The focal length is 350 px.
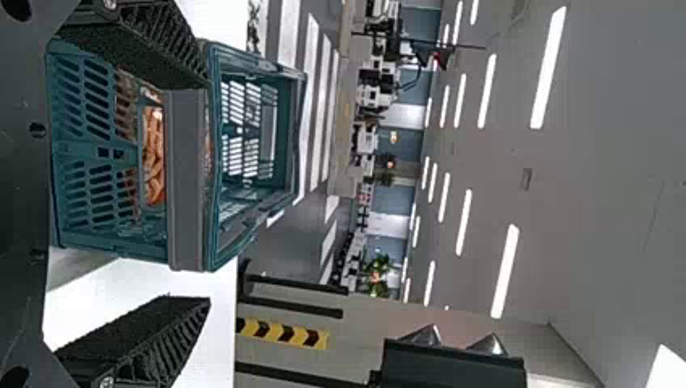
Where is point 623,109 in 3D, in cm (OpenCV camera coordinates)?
(204.1, -60.8, 252.8)

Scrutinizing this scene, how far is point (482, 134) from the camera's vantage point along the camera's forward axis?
20.064ft

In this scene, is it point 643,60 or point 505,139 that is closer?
point 643,60

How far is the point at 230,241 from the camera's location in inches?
14.42

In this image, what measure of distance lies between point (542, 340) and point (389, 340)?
175.0 cm

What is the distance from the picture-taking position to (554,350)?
2.706 meters

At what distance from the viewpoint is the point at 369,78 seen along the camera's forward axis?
8972 mm

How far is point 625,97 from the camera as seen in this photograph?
2.518 meters

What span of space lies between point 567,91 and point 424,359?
2.986m

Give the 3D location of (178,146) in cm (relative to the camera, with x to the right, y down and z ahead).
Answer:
(-13.3, -3.7, 28.2)

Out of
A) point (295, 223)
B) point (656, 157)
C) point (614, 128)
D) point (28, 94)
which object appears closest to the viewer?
point (28, 94)

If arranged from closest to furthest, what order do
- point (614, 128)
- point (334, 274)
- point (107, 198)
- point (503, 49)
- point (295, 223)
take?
point (107, 198) < point (614, 128) < point (295, 223) < point (503, 49) < point (334, 274)

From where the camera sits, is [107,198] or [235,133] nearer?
[107,198]

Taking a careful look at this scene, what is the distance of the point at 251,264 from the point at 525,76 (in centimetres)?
406.0

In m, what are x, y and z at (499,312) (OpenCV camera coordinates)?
(1.912, 1.481, 4.279)

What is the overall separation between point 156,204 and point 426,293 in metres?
9.339

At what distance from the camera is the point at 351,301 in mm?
3190

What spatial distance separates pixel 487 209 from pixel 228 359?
5.120 m

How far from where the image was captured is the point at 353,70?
738.2 cm

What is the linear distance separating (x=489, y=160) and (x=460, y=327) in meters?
3.390

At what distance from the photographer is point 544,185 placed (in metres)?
3.577

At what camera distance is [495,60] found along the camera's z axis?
5882 mm

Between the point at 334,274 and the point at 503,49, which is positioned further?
the point at 334,274
